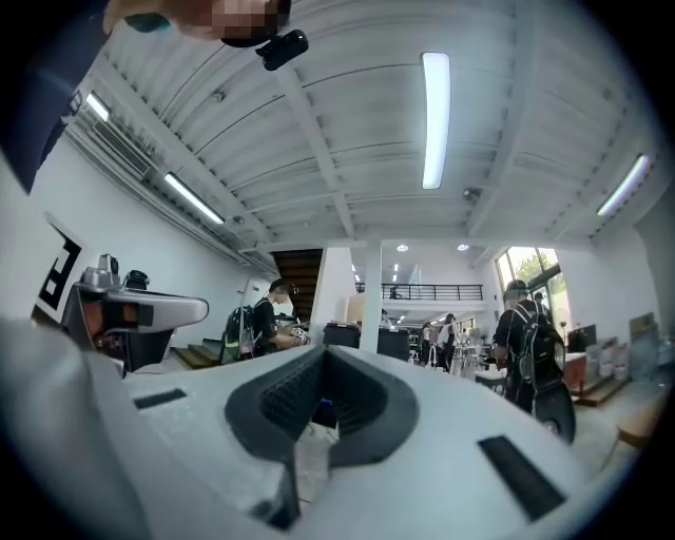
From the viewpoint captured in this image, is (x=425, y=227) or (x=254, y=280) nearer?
(x=425, y=227)

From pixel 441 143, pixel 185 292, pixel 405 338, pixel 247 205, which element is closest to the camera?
pixel 441 143

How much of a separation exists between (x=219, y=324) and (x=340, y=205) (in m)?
3.810

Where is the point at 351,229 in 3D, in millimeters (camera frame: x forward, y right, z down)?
(2320, 312, -613)

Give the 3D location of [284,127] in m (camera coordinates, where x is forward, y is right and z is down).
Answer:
(1.193, -0.443, -1.374)

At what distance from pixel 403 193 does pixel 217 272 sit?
4.007m

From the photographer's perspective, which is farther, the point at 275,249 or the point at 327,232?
the point at 275,249

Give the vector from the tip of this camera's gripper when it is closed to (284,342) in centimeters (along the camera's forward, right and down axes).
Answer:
(117.3, -39.1, 56.2)

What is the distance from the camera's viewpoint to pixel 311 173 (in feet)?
5.544

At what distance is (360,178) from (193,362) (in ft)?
12.357

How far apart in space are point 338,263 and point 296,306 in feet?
5.733

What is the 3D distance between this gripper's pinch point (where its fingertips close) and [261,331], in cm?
135.1

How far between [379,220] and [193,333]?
167.94 inches

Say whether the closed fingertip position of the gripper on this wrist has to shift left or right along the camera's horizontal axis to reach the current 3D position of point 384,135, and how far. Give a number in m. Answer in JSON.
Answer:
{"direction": "right", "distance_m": 0.499}

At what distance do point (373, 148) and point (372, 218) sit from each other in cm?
108.0

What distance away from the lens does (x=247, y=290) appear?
4.182 meters

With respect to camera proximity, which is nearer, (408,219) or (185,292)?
(408,219)

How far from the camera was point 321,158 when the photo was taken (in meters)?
1.367

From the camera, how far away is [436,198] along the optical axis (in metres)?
1.698

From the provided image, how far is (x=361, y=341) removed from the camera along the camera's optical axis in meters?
1.858

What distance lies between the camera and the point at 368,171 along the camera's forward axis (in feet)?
5.148

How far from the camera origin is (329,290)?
285.6 centimetres

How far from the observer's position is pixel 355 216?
7.528 feet

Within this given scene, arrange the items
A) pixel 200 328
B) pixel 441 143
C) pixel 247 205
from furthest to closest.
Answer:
pixel 200 328, pixel 247 205, pixel 441 143

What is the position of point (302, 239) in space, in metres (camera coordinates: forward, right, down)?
(2.719, -0.494, -0.533)

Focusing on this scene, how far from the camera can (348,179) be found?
5.639 ft

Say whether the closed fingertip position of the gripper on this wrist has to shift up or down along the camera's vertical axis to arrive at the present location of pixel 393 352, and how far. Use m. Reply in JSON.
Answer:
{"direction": "down", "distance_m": 1.042}
